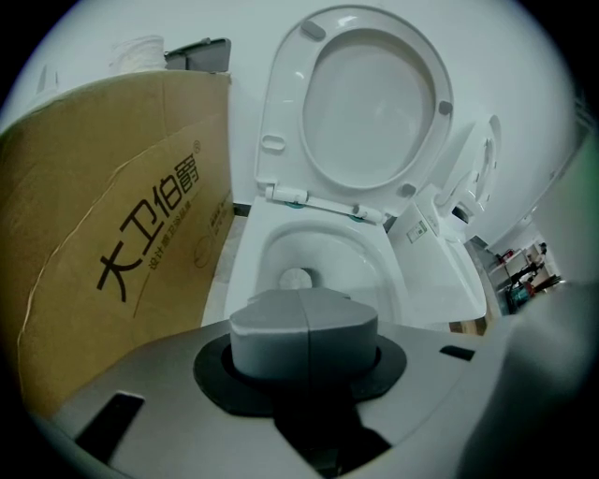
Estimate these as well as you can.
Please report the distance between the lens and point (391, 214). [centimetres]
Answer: Point (391, 214) sits about 31.4 centimetres away.
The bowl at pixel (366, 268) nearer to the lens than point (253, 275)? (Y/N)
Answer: N.
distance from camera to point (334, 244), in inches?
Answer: Around 15.0 inches.
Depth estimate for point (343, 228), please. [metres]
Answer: It's about 0.336 metres away.
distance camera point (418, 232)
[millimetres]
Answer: Looks like 514 millimetres.
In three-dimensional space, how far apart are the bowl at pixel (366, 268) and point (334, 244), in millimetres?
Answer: That's roughly 106 millimetres.
